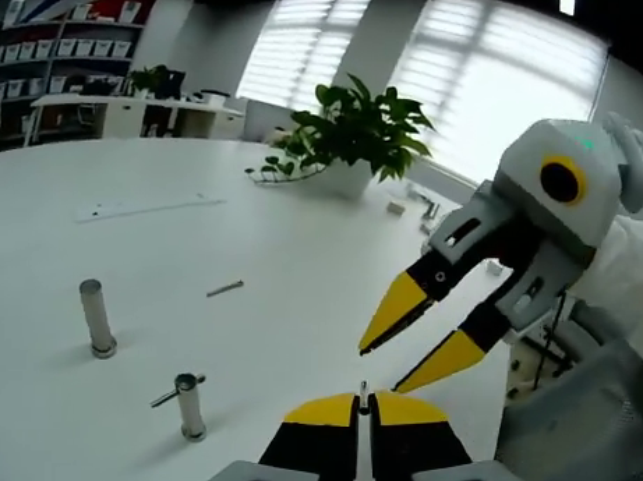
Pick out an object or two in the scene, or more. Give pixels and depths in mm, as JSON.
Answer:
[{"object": "fitted metal pin", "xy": [187, 406], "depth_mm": 142}]

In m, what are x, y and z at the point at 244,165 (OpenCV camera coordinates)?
(-0.234, -0.228, 0.855)

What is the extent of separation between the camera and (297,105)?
3123 millimetres

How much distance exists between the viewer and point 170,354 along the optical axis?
21.8 cm

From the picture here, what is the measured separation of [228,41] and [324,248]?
16.089 ft

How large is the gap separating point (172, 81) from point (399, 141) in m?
3.240

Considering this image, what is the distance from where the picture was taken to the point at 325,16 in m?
2.767

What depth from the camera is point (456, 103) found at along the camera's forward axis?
206.4cm

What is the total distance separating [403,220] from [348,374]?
65.2 centimetres

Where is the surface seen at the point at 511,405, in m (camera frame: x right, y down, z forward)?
(0.218, 0.192, 0.254)

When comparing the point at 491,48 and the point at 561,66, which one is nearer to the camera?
the point at 561,66

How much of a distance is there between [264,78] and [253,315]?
12.698 feet

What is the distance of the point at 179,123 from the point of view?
125.38 inches

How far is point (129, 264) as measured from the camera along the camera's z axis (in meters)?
0.300

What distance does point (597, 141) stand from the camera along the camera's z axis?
0.090m

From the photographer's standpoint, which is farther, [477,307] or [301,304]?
[301,304]

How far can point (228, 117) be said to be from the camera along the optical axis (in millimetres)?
2842

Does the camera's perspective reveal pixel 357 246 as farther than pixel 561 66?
No
